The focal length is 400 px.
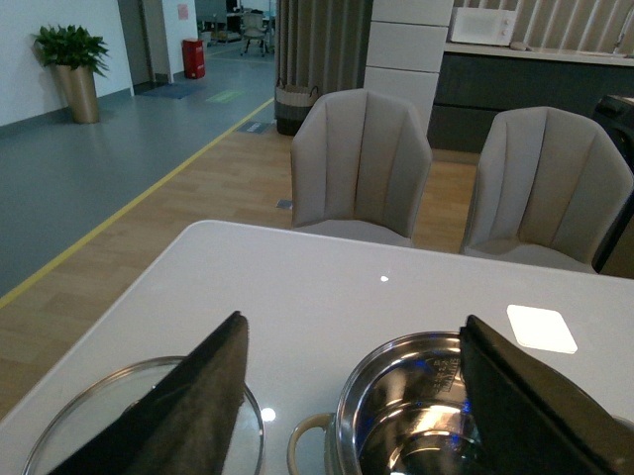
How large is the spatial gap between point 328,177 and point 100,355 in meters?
1.052

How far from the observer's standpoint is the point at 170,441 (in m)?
0.070

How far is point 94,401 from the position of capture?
467mm

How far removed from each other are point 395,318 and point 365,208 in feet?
2.970

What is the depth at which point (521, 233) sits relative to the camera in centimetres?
141.6

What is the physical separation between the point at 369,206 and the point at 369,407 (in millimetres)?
1177

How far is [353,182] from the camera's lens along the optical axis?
4.837ft

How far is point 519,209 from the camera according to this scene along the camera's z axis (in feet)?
4.489

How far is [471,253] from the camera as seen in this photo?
53.01 inches

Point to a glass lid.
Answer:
(117,412)

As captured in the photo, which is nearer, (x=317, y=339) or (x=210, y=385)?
(x=210, y=385)

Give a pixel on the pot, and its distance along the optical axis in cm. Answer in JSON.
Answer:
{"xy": [415, 415], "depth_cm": 39.6}

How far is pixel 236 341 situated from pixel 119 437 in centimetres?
3.6

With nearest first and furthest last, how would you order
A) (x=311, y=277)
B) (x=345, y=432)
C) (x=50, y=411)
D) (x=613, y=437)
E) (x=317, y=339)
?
(x=613, y=437) < (x=345, y=432) < (x=50, y=411) < (x=317, y=339) < (x=311, y=277)

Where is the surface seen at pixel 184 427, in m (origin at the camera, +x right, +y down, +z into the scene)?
(-0.025, 0.035, 0.075)

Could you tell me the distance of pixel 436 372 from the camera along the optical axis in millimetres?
391

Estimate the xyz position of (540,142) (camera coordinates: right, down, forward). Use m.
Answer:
(0.740, -0.333, 1.293)

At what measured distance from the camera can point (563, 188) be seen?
4.299 feet

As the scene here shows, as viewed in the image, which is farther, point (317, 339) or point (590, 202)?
point (590, 202)
